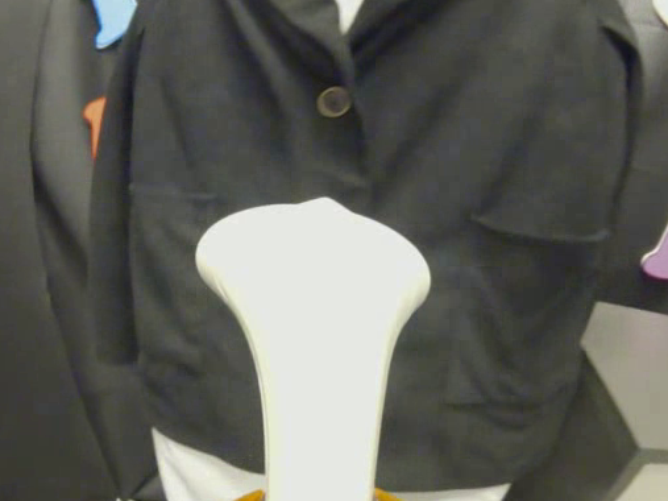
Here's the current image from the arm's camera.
the surface at x=129, y=236 distance to camera - 12.3 in
depth at the surface at x=293, y=458 - 4.3 in
camera depth of the surface at x=223, y=313 - 11.7 in
range to the surface at x=13, y=386 - 29.8 in
depth reading for the surface at x=551, y=455 - 11.2 in
the surface at x=293, y=458 ↔ the surface at x=364, y=91 distance - 9.8 in
nearest pick (the surface at x=224, y=431, the surface at x=364, y=91) - the surface at x=364, y=91
real distance the surface at x=13, y=386 to the surface at x=224, y=431 - 33.1 in
